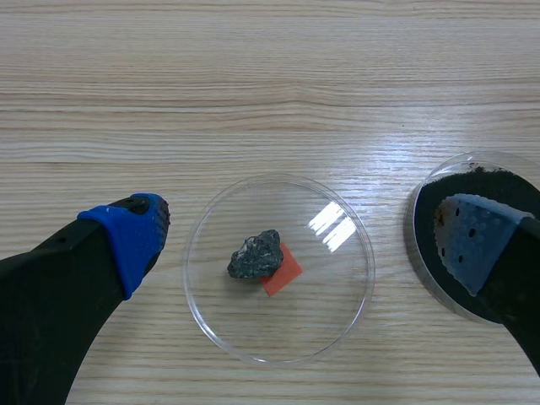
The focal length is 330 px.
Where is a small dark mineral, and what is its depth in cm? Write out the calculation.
Pixel: (259, 256)
Endpoints: (230, 260), (281, 251)
Apparent span = sqrt((281 - 230)**2 + (260 - 251)**2) = 52 px
Actual span ~ 2.5 cm
Distance = focal length * actual span / apparent span = 330 * 2.5 / 52 = 15.9 cm
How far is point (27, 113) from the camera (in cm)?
19.8
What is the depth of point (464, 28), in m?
0.223
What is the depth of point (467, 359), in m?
0.158
